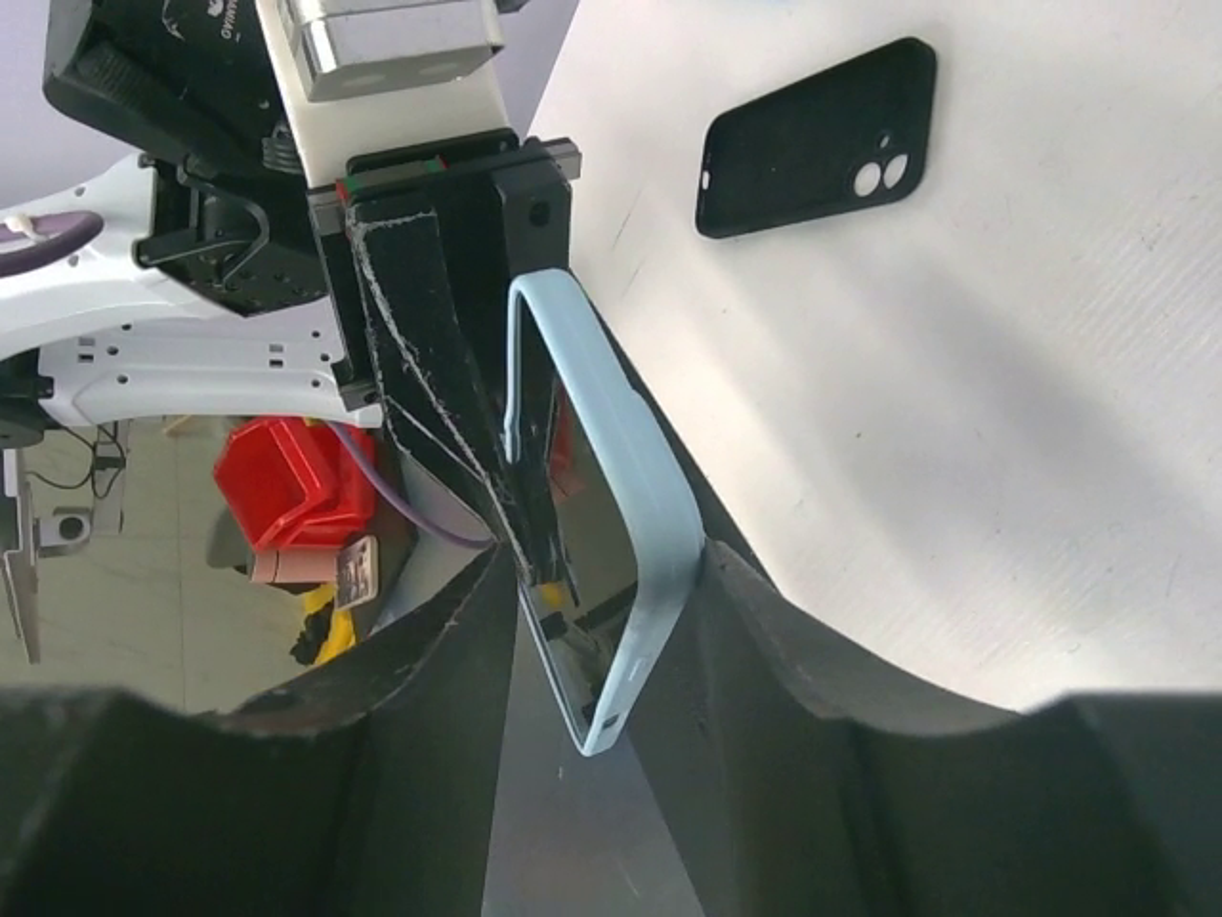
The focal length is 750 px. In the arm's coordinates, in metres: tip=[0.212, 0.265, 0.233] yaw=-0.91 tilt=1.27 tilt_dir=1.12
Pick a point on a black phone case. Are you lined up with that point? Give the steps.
Black phone case: at (787, 153)
Going straight down, the gripper lands at: (1094, 564)
Gap right in the image ≈ -0.132 m
Gap up in the image ≈ 0.228 m
Image right, in the arm's axes = (cos(yaw), sin(yaw)) = (cos(-0.91), sin(-0.91)) = (0.614, -0.790)
Image up, in the arm's axes = (-sin(yaw), cos(yaw)) = (0.790, 0.614)
Move = gap right × image right + gap up × image up = -0.132 × (0.614, -0.790) + 0.228 × (0.790, 0.614) = (0.099, 0.244) m
Target = tip + move = (0.212, 0.265) + (0.099, 0.244) = (0.311, 0.509) m
Distance to move = √(0.099² + 0.244²) = 0.263 m
Lined up (within 0.02 m)? 0.263 ≥ 0.02, so no
